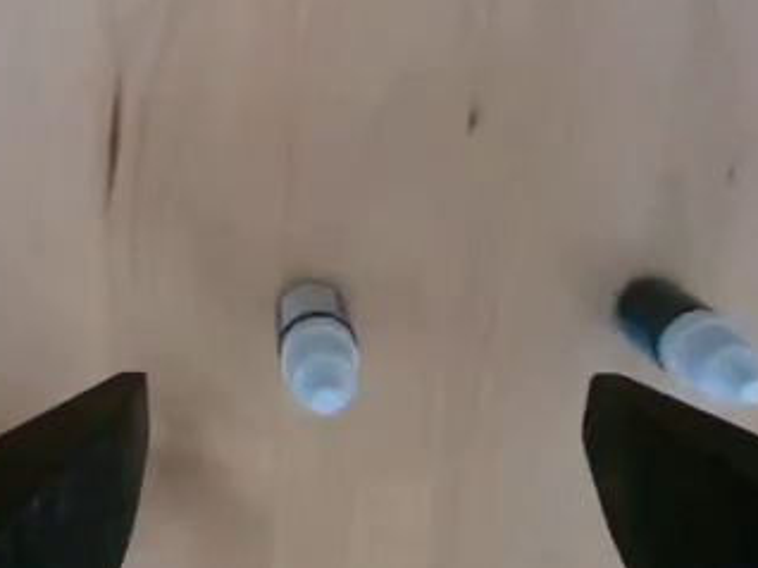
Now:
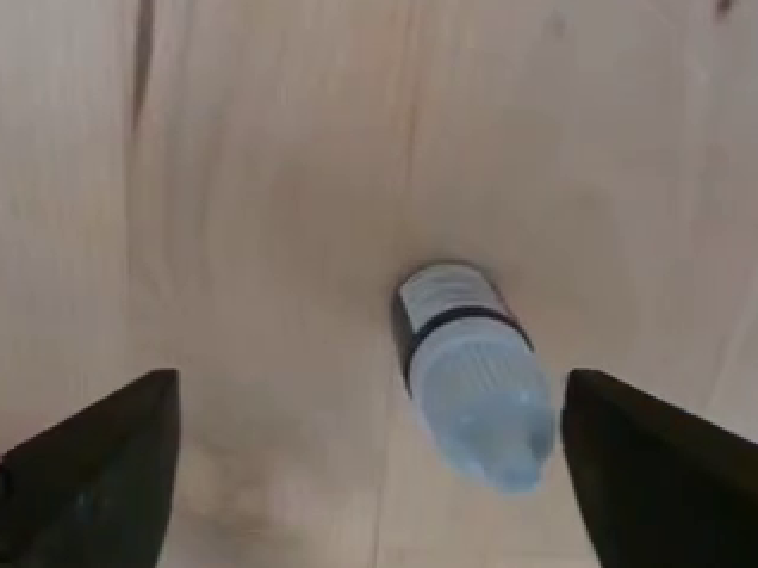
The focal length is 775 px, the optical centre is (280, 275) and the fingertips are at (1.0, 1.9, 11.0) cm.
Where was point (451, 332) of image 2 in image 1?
[305, 326]
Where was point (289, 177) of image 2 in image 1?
[210, 227]
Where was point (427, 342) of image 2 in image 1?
[291, 331]
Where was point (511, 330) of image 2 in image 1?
[341, 325]
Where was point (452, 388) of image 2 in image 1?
[306, 360]
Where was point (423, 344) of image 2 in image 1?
[289, 334]
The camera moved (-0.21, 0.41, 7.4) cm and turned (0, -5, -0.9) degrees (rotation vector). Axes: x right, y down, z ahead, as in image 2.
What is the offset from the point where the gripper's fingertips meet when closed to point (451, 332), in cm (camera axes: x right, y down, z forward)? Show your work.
Match in image 1: (305, 326)
Lens distortion: small
Without the rotation = (305, 326) rotated by (0, 5, 0.9) degrees = (372, 327)
Shift in x = 372 - 451 = -79 px
Pixels from centre = 372 - 280 = 92 px
Depth = (focal length × move right - pixels from centre × move ahead) / shift = (775 × (-0.21) - 92 × 7.4) / (-79) = (-162.75 - 680.8) / (-79) = -843.55 / (-79) = 10.7 cm
Right of the camera = (x - centre x) × depth / focal length = (451 - 280) × 10.7 / 775 = 2.4 cm
Down from the camera = (y - centre y) × depth / focal length = (332 - 275) × 10.7 / 775 = 0.8 cm
Offset = (right, down, depth) - fingertips = (2.4, 0.8, 10.7) - (1.0, 1.9, 11.0) = (1.4, -1.1, -0.3) cm
Is that point where the fingertips would close? maybe
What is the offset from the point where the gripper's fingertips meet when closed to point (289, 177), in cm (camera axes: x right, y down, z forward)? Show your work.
Match in image 1: (210, 227)
Lens distortion: small
Without the rotation = (210, 227) rotated by (0, 5, 0.9) degrees = (279, 227)
Shift in y = 227 - 177 = 50 px
Pixels from centre = 227 - 275 = -48 px
Depth = (focal length × move down - pixels from centre × move ahead) / shift = (775 × 0.41 - (-48) × 7.4) / 50 = (317.75 - (-355.2)) / 50 = 672.95 / 50 = 13.5 cm
Right of the camera = (x - centre x) × depth / focal length = (289 - 280) × 13.5 / 775 = 0.2 cm
Down from the camera = (y - centre y) × depth / focal length = (177 - 275) × 13.5 / 775 = -1.7 cm
Offset = (right, down, depth) - fingertips = (0.2, -1.7, 13.5) - (1.0, 1.9, 11.0) = (-0.8, -3.6, 2.5) cm
Is that point where the fingertips would close? no
